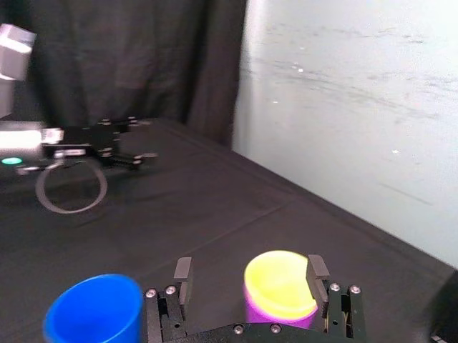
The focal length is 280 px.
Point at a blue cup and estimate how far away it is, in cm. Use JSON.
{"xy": [97, 311], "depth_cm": 24.4}
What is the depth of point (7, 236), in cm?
39.0
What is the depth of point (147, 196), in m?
0.500
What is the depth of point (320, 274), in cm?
15.8
